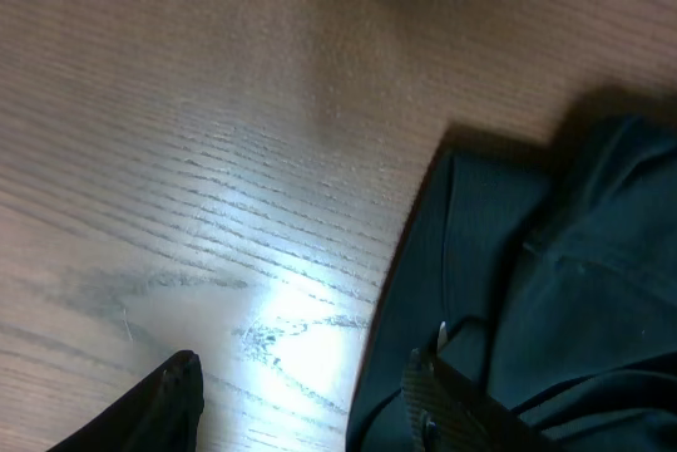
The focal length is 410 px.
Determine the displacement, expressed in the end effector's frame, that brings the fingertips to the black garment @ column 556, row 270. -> Right: 4.6 in / down: 1.1 in / forward: 3.4 in
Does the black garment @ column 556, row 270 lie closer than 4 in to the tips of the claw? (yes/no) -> No
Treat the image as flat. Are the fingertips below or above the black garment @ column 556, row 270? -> Below
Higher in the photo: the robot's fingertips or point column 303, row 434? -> The robot's fingertips
